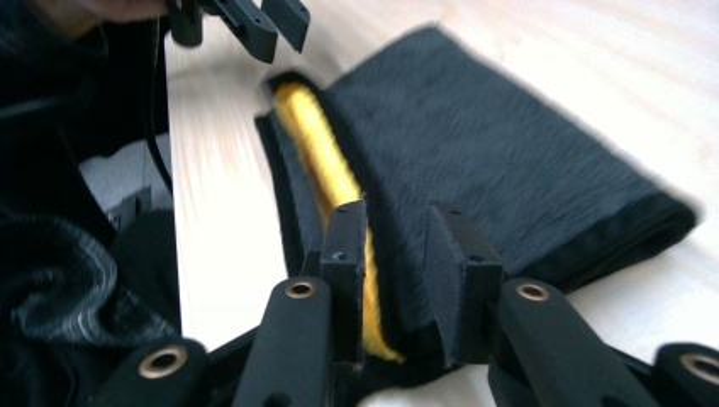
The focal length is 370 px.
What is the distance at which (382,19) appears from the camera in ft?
1.053

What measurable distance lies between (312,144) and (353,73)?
7.5 cm

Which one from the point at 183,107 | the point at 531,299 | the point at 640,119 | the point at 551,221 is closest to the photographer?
the point at 531,299

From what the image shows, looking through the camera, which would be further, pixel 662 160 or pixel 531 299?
pixel 662 160

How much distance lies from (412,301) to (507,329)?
0.063 metres

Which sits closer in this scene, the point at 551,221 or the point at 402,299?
the point at 402,299

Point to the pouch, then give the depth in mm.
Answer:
[492, 144], 180 mm

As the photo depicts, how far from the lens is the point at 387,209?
0.547 feet

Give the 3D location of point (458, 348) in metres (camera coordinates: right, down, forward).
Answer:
(0.019, 0.028, 0.072)

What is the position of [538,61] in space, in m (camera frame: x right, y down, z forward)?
(0.113, -0.089, 0.230)

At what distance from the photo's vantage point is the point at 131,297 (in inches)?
11.67

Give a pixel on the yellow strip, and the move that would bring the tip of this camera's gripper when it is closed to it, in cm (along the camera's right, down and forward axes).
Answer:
[317, 144], offset (-3.0, -3.7, 7.9)

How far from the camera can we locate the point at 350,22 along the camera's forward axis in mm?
334

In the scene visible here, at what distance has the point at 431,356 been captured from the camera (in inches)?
4.53

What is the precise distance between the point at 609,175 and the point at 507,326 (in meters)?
0.120

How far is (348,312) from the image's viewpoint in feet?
0.233

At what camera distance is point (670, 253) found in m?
0.139

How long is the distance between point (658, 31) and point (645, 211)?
156 mm

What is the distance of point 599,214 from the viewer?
13.9cm
